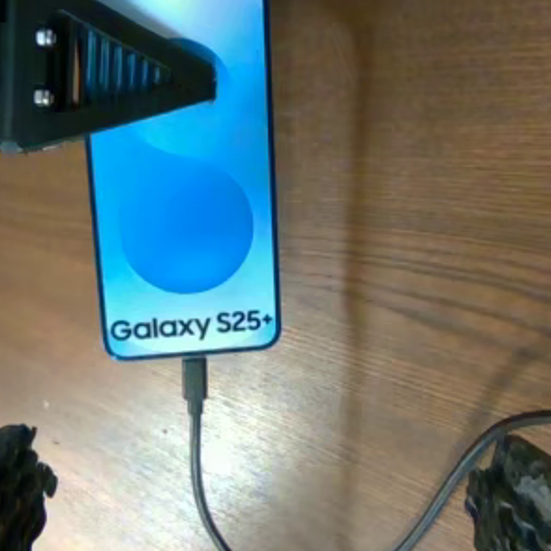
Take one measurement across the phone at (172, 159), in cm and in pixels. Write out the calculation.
Actual size ≈ 7.3 cm
Edge pixels: (89, 164), (272, 154)
Size in pixels = √((272 − 89)² + (164 − 154)²) = 183 px
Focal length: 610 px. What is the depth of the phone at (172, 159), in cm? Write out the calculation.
Depth = focal length × actual size / size in pixels = 610 × 7.3 / 183 = 24.3 cm
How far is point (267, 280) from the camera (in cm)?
25.1
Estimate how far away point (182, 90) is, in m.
0.233
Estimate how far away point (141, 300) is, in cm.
25.1
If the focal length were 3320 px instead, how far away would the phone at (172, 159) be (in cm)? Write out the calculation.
Depth = focal length × actual size / size in pixels = 3320 × 7.3 / 183 = 132.4 cm
